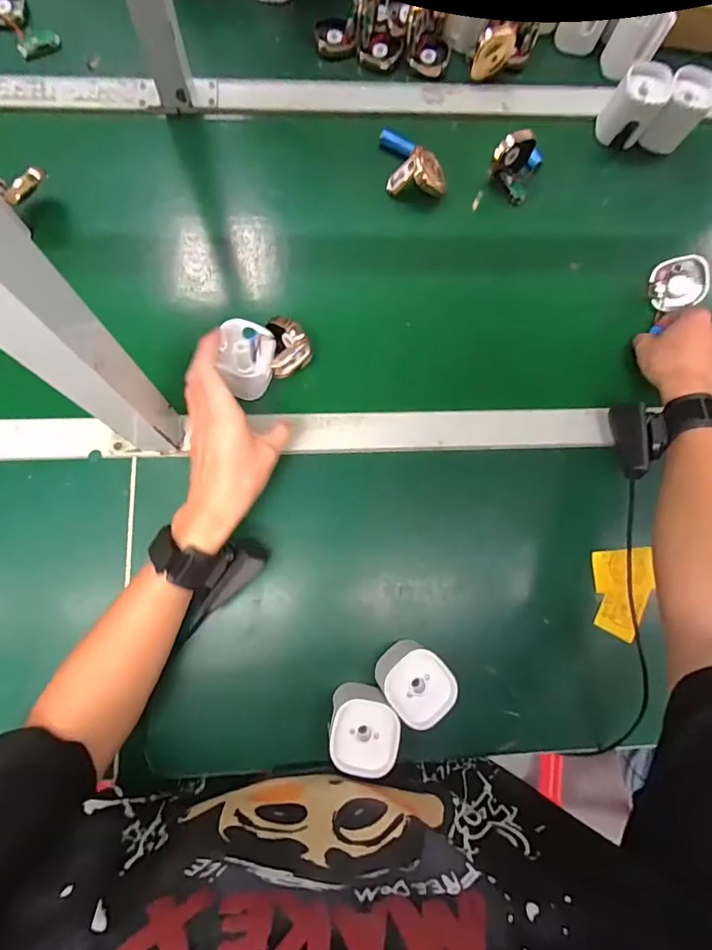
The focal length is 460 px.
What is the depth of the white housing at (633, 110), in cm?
57.7
